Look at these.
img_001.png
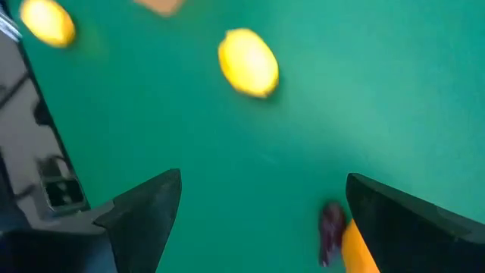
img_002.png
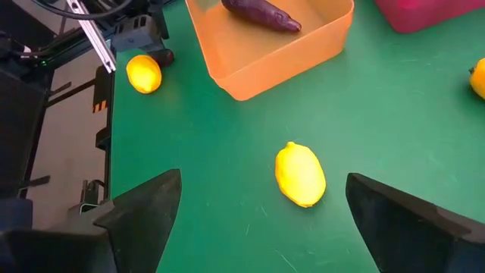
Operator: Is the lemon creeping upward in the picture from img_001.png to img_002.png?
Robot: no
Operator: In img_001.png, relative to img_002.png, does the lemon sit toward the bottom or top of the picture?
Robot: top
